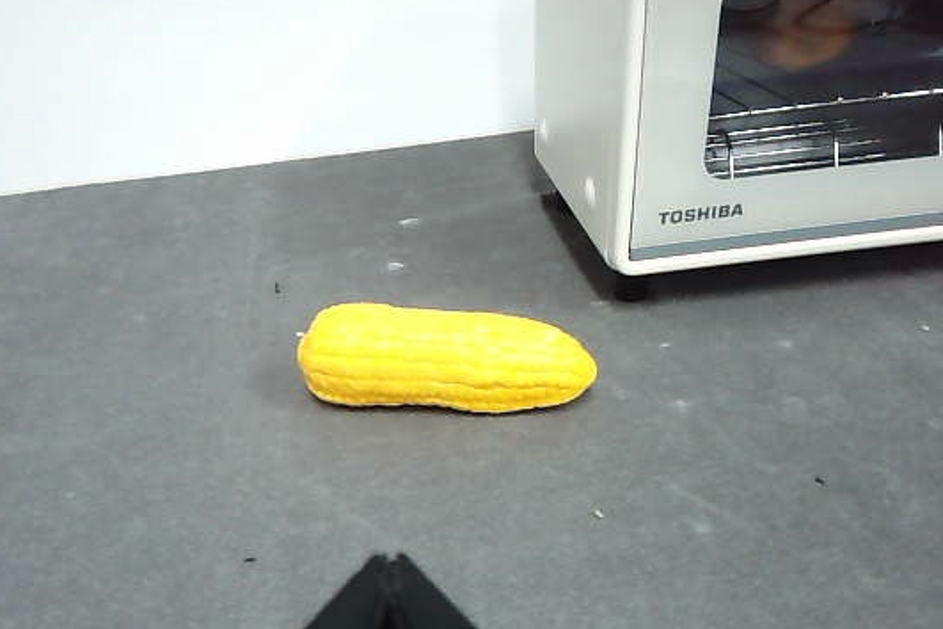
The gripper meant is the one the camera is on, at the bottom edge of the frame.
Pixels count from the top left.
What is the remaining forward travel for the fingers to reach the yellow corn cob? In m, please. 0.237 m.
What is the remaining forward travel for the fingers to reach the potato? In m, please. 0.283 m.
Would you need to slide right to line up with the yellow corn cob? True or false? True.
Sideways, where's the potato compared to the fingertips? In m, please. 0.181 m right.
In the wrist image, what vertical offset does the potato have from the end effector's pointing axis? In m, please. 0.106 m up.
